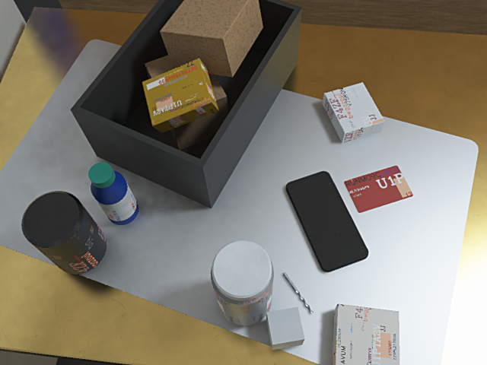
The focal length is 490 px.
3D distance between the spot at (351, 197) and the box at (179, 96)	281 millimeters
3D distance between the cube at (284, 328) and the can at (64, 232)	284 millimeters
3D distance between the jar at (243, 282) and the spot at (278, 255)	158 millimeters
